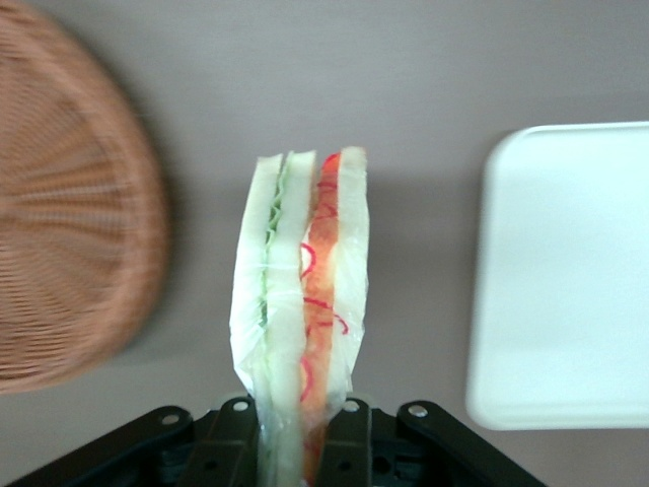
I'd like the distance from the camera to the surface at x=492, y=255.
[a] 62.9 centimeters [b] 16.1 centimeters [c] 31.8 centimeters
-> c
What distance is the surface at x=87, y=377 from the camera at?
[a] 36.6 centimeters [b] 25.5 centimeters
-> a
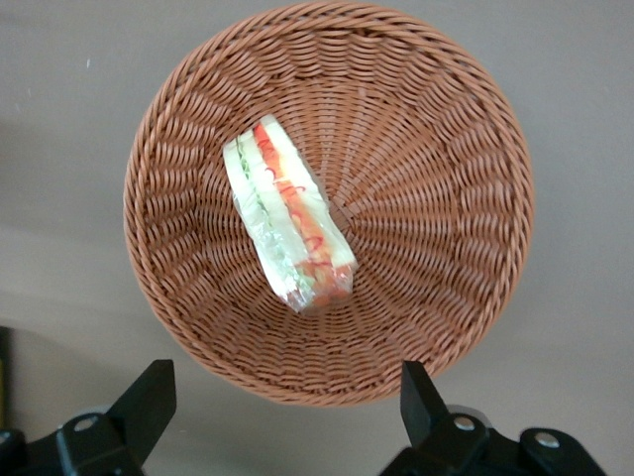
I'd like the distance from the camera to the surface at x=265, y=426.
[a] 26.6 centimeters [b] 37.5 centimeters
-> b
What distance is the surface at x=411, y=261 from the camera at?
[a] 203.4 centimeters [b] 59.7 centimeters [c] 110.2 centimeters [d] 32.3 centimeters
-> d
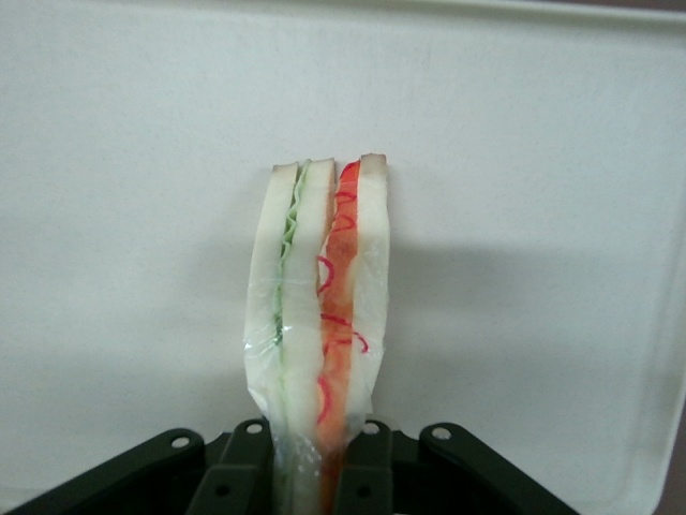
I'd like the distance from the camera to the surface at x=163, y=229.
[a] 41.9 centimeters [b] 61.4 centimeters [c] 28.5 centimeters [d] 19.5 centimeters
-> d
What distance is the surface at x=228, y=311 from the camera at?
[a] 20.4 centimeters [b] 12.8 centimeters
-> a
